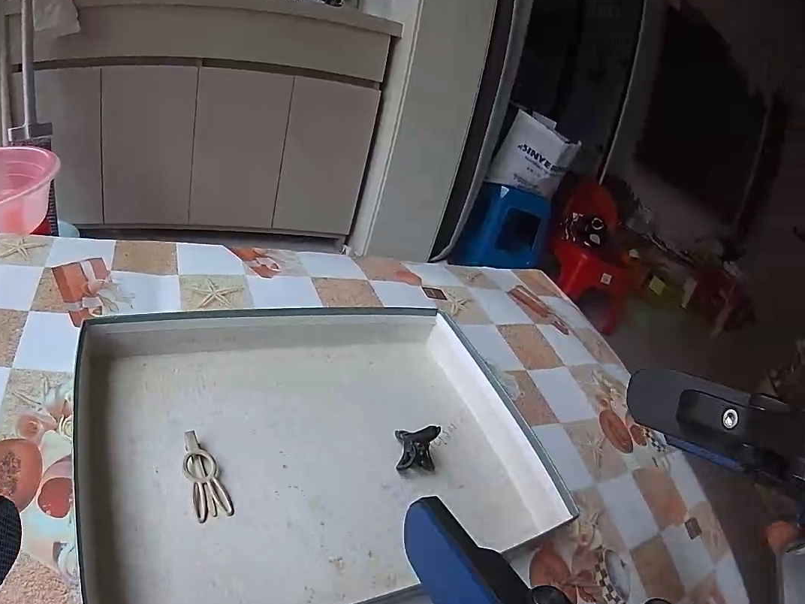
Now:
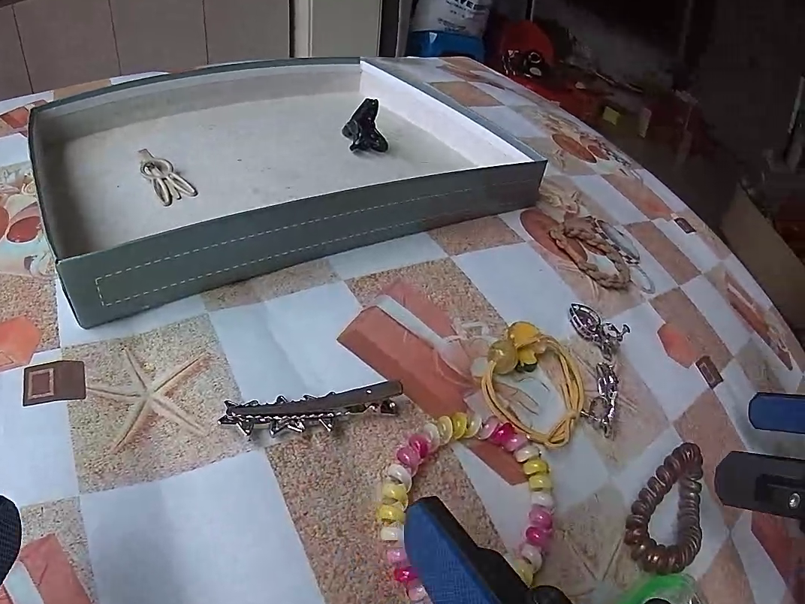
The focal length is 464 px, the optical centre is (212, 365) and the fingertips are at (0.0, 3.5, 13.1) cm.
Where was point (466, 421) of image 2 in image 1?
out of view
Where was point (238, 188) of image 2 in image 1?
[273, 517]
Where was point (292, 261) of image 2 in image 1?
out of view
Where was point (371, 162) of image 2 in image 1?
[411, 485]
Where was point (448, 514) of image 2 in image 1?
out of view
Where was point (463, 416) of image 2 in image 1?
out of view
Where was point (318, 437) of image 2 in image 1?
out of view
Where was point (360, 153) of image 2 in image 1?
[405, 472]
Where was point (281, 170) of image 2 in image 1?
[320, 495]
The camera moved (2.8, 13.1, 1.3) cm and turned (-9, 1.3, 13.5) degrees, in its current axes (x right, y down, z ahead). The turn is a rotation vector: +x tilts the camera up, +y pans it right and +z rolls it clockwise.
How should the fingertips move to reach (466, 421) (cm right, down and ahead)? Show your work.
In image 1: out of view, so can't triangulate
Depth by eye ≈ 14.3 cm
Right of the camera ≈ 8.8 cm
Down from the camera ≈ 1.9 cm
From the fingertips = (right, down, depth) - fingertips = (8.8, 1.9, 14.3) - (0.0, 3.5, 13.1) = (8.8, -1.6, 1.2) cm
Is that point where the fingertips would close? no
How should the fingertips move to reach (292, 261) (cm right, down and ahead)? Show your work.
In image 1: out of view, so can't triangulate
Depth by eye ≈ 20.3 cm
Right of the camera ≈ 3.6 cm
Down from the camera ≈ -4.7 cm
From the fingertips = (right, down, depth) - fingertips = (3.6, -4.7, 20.3) - (0.0, 3.5, 13.1) = (3.6, -8.2, 7.2) cm
Is that point where the fingertips would close? no
